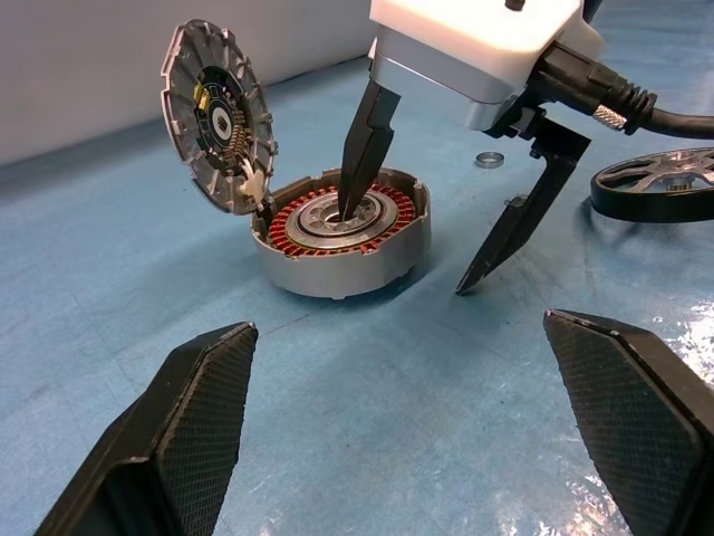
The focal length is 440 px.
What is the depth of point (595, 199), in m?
0.256
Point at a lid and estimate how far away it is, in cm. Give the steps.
Position in the image: (216, 116)
Endpoints: (185, 24), (250, 213)
Apparent size = √((250 - 185)² + (213 - 24)²) = 200 px
True size ≈ 8.7 cm
Depth = focal length × true size / apparent size = 440 × 8.7 / 200 = 19.1 cm
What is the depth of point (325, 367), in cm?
19.2
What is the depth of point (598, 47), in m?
0.138
